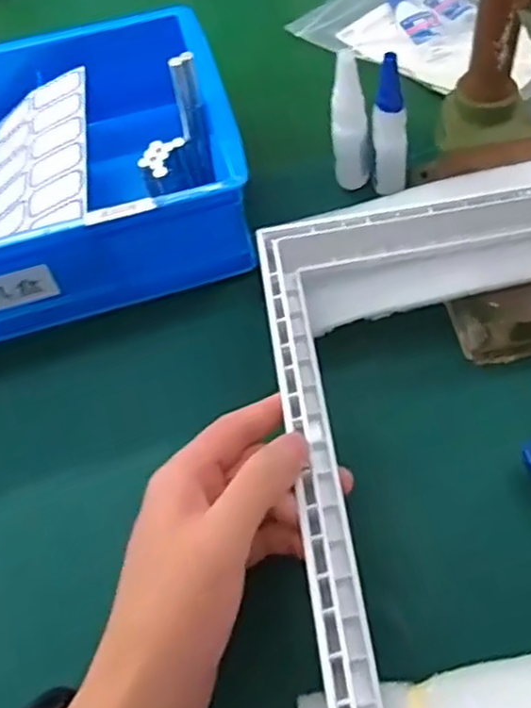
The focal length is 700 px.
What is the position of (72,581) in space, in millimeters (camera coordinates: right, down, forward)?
(-94, 107, 388)

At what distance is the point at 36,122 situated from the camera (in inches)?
18.31

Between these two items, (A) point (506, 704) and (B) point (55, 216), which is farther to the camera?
(B) point (55, 216)

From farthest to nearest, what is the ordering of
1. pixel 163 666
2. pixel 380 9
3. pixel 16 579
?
pixel 380 9 > pixel 16 579 > pixel 163 666

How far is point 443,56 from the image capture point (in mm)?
526

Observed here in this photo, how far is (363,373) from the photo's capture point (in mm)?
419

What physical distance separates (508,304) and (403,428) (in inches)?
3.76

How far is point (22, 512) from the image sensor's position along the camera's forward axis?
0.400 m

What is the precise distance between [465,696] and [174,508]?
139 millimetres

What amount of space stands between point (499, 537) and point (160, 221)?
243 mm

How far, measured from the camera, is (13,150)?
47.2 cm

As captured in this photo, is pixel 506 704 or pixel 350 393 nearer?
pixel 506 704

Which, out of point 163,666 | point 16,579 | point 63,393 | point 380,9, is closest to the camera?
point 163,666

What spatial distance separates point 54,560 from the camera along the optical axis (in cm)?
39.0

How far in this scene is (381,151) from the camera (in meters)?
0.449

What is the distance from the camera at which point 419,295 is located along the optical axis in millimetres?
407

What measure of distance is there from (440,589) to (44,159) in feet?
1.102

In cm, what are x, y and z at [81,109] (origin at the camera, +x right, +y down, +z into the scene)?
(-12.2, -16.2, 44.8)

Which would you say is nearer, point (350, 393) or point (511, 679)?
point (511, 679)

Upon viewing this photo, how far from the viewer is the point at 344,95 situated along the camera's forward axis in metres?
0.426

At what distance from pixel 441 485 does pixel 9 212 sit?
0.306 meters

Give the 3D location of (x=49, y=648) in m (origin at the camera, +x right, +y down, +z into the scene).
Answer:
(-0.099, 0.130, 0.372)

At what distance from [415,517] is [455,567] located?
2.9cm
